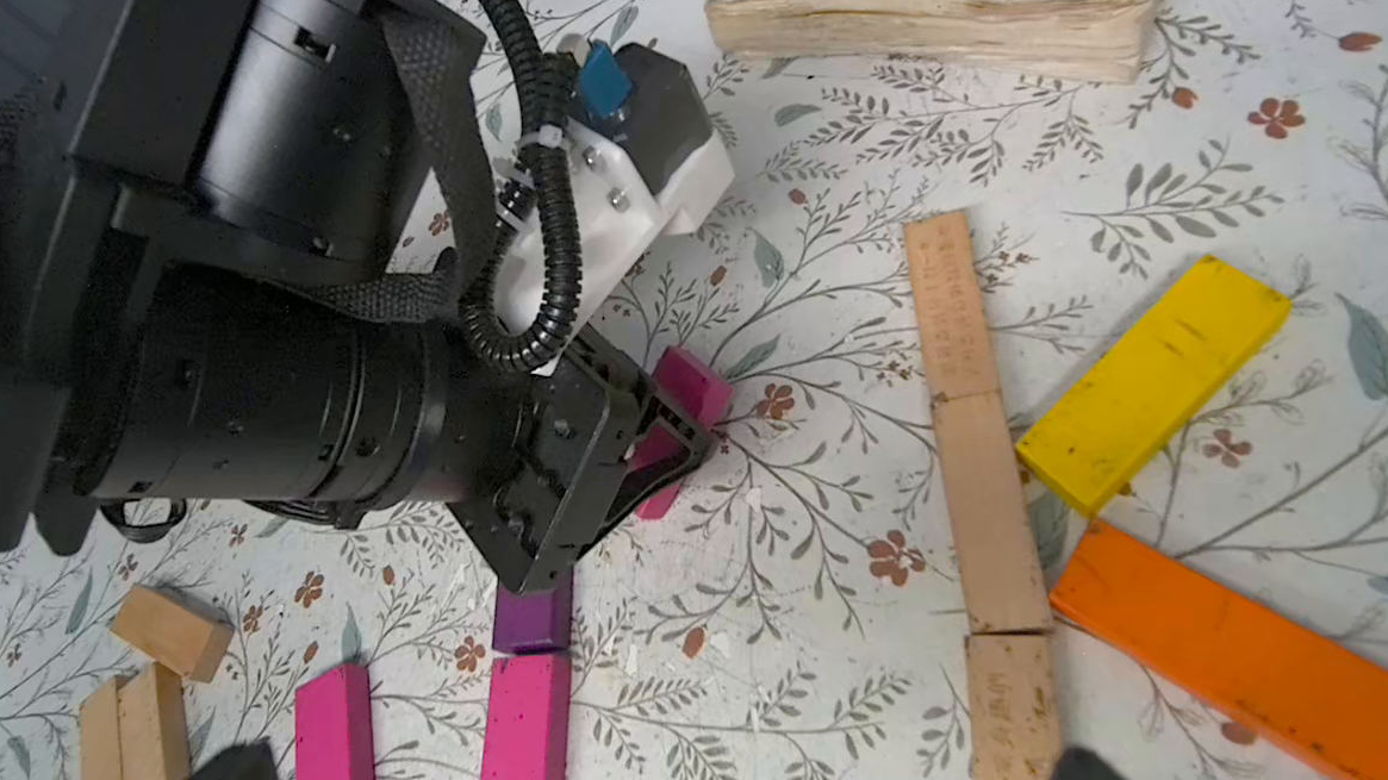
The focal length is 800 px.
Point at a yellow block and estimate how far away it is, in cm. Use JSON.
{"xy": [1151, 379], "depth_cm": 26.3}
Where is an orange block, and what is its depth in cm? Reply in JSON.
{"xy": [1249, 662], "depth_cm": 22.1}
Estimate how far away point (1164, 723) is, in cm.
23.5
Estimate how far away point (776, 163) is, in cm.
38.9
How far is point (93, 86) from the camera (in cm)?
13.7
